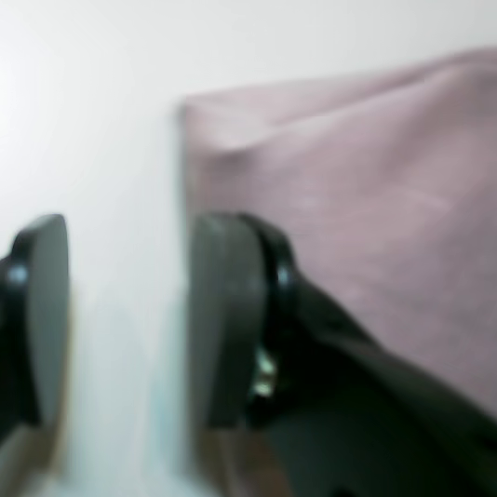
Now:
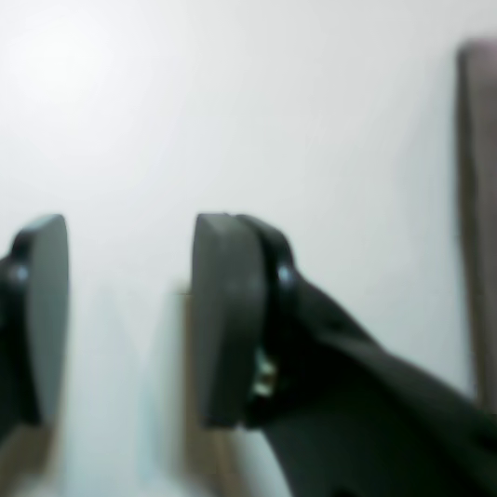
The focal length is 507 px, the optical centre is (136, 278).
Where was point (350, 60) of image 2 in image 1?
[33, 133]
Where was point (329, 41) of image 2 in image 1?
[7, 114]
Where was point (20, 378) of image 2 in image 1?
on the gripper
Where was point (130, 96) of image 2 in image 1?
out of view
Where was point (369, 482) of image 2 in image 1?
on the gripper
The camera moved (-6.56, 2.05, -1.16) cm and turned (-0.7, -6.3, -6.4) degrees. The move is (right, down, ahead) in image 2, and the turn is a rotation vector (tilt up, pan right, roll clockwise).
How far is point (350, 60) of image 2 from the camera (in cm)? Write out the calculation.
In image 1: (33, 133)
Lens distortion: small
Corrected for the turn = (33, 133) rotated by (0.7, 6.3, 6.4) degrees = (106, 121)
Parallax in x = 106 - 350 = -244 px
Pixels from centre = 106 - 136 = -30 px
Depth = (focal length * move right - pixels from centre * move ahead) / parallax = (507 * (-6.56) - (-30) * (-1.16)) / (-244) = (-3325.92 - 34.8) / (-244) = -3360.72 / (-244) = 13.8 cm
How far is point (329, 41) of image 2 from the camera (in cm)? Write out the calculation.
In image 1: (7, 114)
Lens distortion: small
Corrected for the turn = (7, 114) rotated by (0.7, 6.3, 6.4) degrees = (83, 100)
Parallax in x = 83 - 329 = -246 px
Pixels from centre = 83 - 136 = -53 px
Depth = (focal length * move right - pixels from centre * move ahead) / parallax = (507 * (-6.56) - (-53) * (-1.16)) / (-246) = (-3325.92 - 61.48) / (-246) = -3387.4 / (-246) = 13.8 cm
